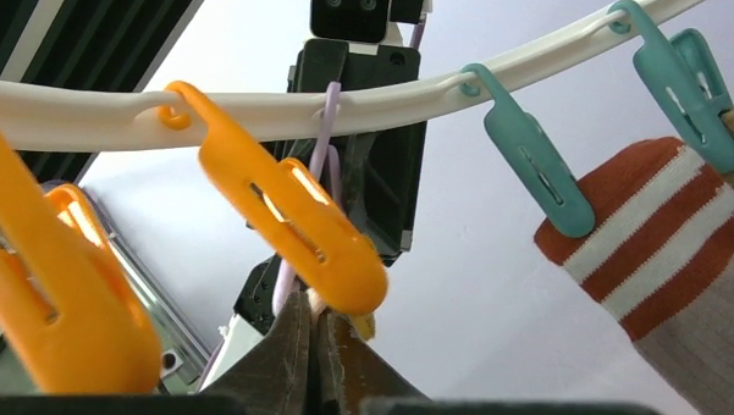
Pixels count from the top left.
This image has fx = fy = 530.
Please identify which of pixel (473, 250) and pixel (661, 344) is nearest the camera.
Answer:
pixel (661, 344)
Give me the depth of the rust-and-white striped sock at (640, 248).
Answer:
approximately 0.221 meters
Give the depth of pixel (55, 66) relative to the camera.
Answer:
approximately 2.115 meters
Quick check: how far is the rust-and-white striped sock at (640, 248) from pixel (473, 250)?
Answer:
approximately 0.469 meters
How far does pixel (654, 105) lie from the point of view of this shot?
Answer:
approximately 0.606 meters
